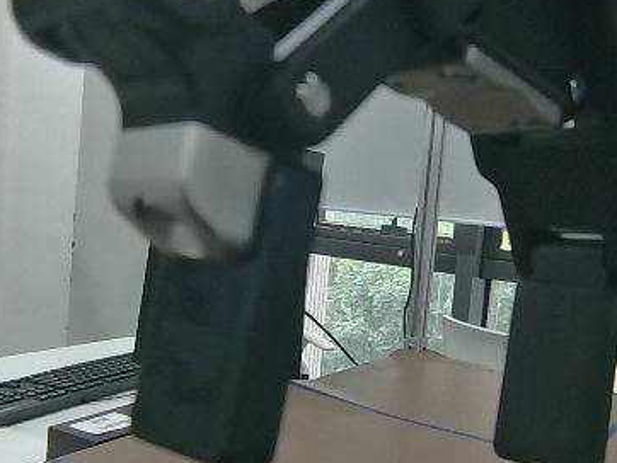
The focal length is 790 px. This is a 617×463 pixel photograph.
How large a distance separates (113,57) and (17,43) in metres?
2.55

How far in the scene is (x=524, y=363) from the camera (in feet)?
0.56

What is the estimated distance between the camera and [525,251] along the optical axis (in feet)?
0.58

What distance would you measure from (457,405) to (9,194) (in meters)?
1.83

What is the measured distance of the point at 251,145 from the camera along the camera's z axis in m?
0.10

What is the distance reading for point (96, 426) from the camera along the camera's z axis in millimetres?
965

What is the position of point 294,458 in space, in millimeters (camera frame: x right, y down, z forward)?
(-15, 233, 804)

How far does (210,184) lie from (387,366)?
117.3 centimetres

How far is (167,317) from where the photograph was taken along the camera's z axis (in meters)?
0.11

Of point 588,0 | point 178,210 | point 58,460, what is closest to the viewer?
point 178,210

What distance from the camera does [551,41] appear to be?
0.472 ft

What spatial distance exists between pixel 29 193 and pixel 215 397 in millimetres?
2470

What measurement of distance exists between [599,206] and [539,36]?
41mm

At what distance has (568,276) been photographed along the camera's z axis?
0.555ft

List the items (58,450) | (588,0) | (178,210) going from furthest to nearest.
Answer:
(58,450)
(588,0)
(178,210)

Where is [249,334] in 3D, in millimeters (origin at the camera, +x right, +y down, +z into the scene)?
(-7, 13, 101)

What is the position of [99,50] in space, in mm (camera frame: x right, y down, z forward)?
(-25, -21, 95)

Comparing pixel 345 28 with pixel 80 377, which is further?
pixel 80 377

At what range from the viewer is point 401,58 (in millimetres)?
112

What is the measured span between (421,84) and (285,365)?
0.182 feet

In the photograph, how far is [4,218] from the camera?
2.47 m

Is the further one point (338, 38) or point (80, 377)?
point (80, 377)

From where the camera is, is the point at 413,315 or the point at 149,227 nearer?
the point at 149,227
